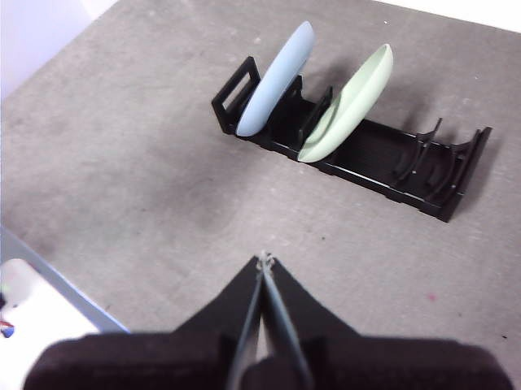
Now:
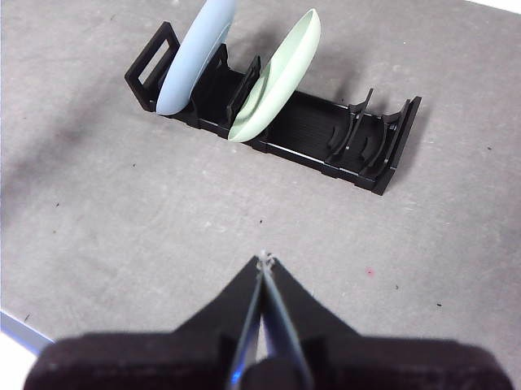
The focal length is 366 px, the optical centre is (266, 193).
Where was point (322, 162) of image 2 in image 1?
[387, 186]
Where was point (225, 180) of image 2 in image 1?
[292, 198]
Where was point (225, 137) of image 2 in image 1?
[295, 159]
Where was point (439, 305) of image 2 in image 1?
[504, 337]
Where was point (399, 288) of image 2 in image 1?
[462, 315]
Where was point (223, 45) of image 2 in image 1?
[299, 77]
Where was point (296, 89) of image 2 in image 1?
[365, 118]
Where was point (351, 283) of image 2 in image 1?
[411, 307]
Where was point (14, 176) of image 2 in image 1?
[109, 183]
